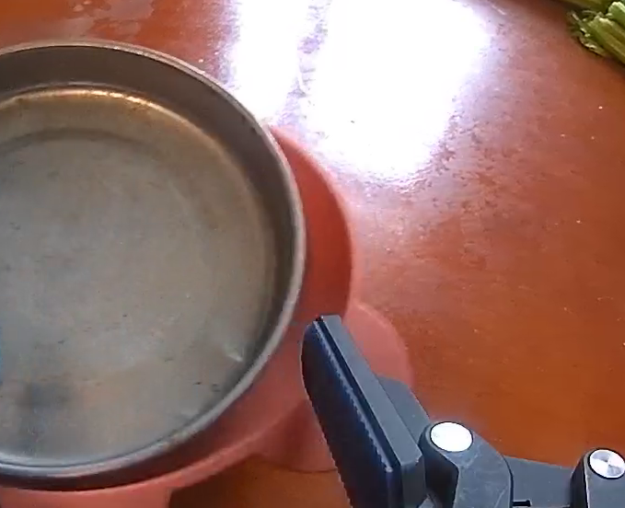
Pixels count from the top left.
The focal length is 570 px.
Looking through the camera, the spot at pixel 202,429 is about 11.5 cm away.
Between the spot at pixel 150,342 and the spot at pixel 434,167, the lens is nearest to the spot at pixel 150,342.
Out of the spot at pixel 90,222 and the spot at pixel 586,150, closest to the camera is the spot at pixel 90,222.
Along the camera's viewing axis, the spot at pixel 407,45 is 31.4 cm out.
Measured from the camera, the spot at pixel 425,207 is 24.0 cm away.
